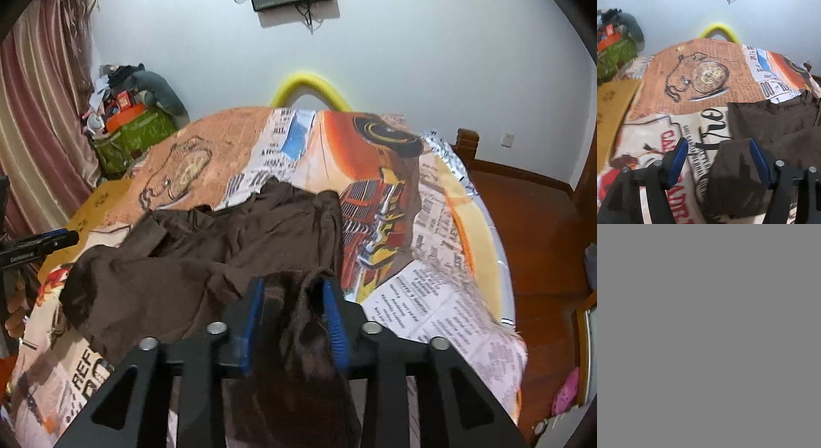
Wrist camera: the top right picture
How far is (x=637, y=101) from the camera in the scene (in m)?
0.39

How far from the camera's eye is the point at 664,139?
309mm

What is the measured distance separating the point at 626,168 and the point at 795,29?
1.59 metres

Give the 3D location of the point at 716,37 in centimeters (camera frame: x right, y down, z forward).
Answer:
(6.9, -76.4, 104.4)

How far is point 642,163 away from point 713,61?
44.2 cm

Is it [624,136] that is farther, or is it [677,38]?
[677,38]

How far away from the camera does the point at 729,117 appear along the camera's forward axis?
28.0cm

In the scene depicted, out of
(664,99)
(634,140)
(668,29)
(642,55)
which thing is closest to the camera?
(634,140)

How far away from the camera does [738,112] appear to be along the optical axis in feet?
0.88

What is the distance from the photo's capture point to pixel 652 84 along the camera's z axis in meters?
0.43

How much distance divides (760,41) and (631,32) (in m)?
1.38

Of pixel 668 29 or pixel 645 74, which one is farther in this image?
pixel 668 29

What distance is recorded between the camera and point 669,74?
1.491 feet

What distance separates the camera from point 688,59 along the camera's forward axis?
1.542ft

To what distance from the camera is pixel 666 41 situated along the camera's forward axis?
1.06 metres

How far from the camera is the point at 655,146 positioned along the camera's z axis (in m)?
0.29

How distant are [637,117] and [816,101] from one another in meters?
0.58

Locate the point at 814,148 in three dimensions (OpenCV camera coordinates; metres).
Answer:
(0.194, 0.071, 0.147)

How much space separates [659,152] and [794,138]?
312mm

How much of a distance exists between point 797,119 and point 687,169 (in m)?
0.29

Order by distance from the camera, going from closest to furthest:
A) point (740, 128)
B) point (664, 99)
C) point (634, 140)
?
point (740, 128) → point (634, 140) → point (664, 99)

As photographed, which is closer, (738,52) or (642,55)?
(738,52)

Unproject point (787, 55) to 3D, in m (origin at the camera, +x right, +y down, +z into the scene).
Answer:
(0.952, -0.702, 1.106)
